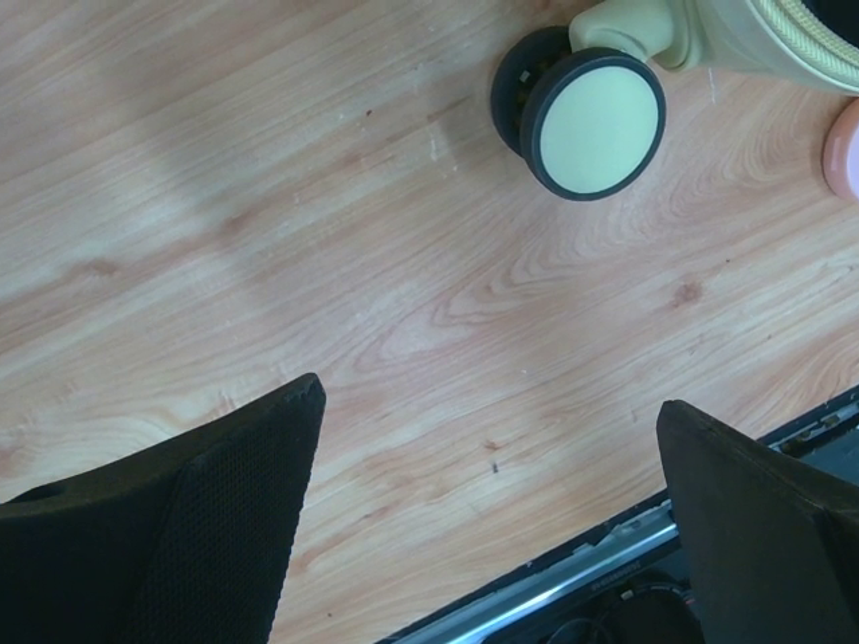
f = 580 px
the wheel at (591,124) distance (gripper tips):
113 millimetres
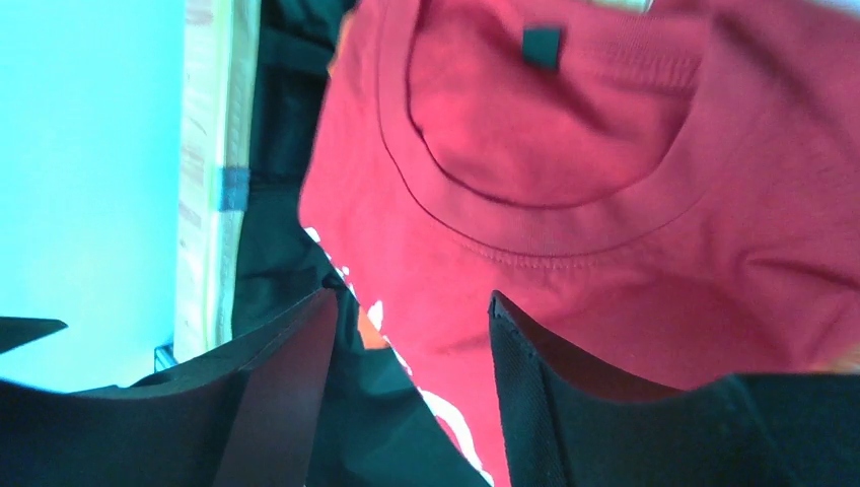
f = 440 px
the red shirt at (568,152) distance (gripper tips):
86 millimetres
